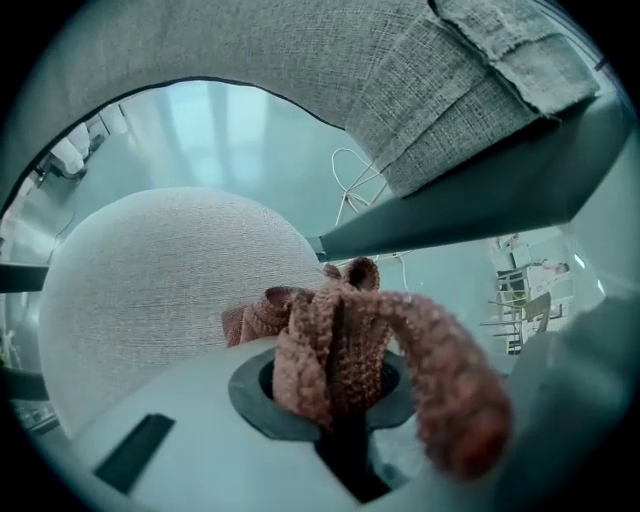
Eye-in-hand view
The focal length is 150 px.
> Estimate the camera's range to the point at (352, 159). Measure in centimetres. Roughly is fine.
about 89 cm
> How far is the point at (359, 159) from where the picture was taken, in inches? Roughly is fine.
about 36 in
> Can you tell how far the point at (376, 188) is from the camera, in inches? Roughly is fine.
about 34 in
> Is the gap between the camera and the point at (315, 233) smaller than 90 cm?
yes
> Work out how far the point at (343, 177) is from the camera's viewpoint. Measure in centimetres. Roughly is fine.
about 80 cm
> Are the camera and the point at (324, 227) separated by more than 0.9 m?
no
